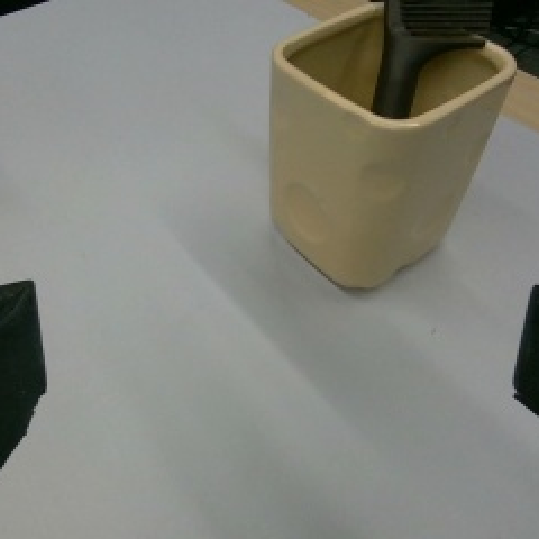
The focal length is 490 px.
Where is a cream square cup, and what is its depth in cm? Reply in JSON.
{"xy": [371, 174], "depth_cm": 19.4}
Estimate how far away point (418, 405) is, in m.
0.223
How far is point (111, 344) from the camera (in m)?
0.251
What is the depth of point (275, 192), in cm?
26.0
